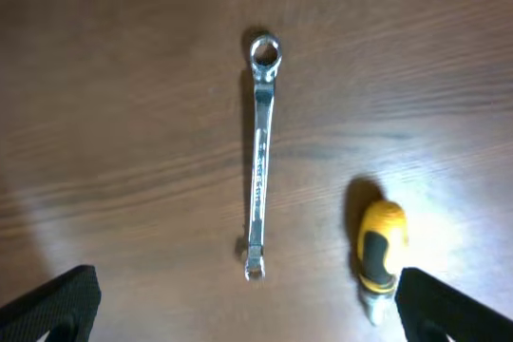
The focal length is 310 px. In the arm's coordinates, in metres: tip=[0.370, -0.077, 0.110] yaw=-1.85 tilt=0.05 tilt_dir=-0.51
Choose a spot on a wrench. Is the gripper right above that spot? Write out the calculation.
Wrench: at (258, 157)
Spot straight below the gripper: (245, 156)
Error right in the picture ~ 0.009 m
Error up in the picture ~ -0.001 m
Picture right, in the arm's axes = (cos(yaw), sin(yaw)) = (cos(-1.85), sin(-1.85)) = (-0.276, -0.961)
Picture up, in the arm's axes = (-sin(yaw), cos(yaw)) = (0.961, -0.276)
Move = error right * picture right + error up * picture up = 0.009 * (-0.276, -0.961) + (-0.001) * (0.961, -0.276) = (-0.003, -0.008) m
New position = tip + move = (0.370, -0.077) + (-0.003, -0.008) = (0.367, -0.085) m
Distance to move = sqrt((-0.003)**2 + (-0.008)**2) = 0.009 m
Lined up (within 0.02 m)? 0.009 < 0.02, so yes
